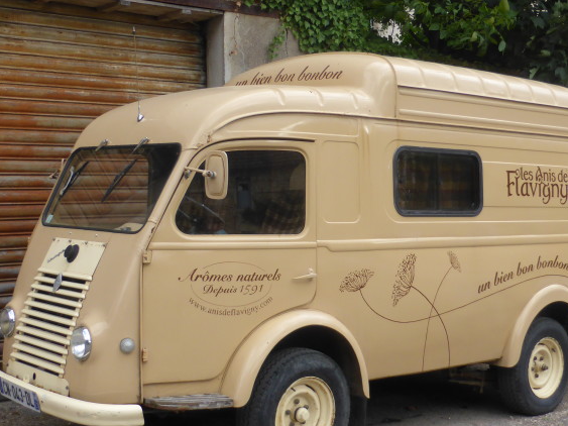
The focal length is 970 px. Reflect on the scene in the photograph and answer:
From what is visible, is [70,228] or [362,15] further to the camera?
[362,15]

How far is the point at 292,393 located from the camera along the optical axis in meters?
6.00

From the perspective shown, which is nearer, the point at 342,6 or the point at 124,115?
the point at 124,115

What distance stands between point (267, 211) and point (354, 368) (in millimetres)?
1198

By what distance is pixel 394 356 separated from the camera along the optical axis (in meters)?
6.68

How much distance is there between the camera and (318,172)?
20.7ft

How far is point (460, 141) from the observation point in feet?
23.5

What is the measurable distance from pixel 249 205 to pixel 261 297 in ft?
1.88

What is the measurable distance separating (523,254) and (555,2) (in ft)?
16.4

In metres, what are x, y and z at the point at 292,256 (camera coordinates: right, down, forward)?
(0.05, 0.28, 6.13)

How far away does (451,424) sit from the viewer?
24.2 feet

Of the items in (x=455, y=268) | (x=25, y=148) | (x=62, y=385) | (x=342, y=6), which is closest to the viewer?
(x=62, y=385)

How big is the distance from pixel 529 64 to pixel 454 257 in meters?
5.18

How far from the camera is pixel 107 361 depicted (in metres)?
5.53

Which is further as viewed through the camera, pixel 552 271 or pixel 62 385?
pixel 552 271

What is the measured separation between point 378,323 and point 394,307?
0.18 metres

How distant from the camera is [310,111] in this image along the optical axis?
6.32m

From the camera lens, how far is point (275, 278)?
605 cm

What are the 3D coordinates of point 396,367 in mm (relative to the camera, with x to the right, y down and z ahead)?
(781, 1069, 6721)

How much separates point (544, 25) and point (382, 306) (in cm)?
583

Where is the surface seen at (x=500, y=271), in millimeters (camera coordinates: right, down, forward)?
(1656, 443, 7385)

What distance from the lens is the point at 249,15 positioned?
9.37m

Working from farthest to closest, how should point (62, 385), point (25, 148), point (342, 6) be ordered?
point (342, 6) → point (25, 148) → point (62, 385)
